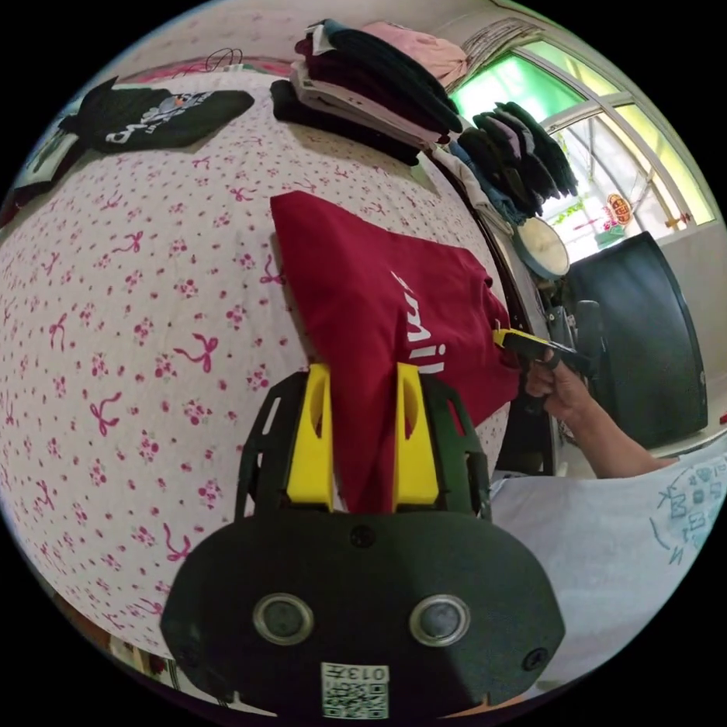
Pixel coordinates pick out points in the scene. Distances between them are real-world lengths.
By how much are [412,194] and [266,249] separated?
1.055 feet

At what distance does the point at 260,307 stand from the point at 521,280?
0.74 meters

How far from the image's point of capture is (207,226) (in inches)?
5.28

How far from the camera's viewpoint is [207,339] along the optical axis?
12.5 centimetres

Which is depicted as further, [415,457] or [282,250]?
[282,250]

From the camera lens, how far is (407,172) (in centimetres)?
35.7

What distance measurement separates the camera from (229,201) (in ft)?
0.48

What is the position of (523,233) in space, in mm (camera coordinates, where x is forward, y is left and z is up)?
(617, -612, 503)

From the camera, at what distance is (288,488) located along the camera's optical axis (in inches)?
2.43

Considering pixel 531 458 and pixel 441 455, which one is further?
pixel 531 458

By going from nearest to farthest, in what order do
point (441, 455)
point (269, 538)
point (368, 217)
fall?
point (269, 538) < point (441, 455) < point (368, 217)

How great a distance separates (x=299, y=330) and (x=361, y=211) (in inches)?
7.28

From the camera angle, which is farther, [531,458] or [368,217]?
[531,458]

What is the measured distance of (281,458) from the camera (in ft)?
0.23

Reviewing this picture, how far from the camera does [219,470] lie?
0.11m

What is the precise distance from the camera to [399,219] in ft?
0.91

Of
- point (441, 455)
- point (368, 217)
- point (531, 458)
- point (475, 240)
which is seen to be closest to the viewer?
point (441, 455)

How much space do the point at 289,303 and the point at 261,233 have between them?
0.07 meters

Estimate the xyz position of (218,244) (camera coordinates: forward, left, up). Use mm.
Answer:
(138, 117, 95)

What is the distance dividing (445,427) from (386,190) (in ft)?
1.18

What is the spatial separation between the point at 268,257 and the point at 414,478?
184mm

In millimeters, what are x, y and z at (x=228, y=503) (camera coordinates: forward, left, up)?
(108, 88, -90)

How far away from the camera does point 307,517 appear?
48 mm
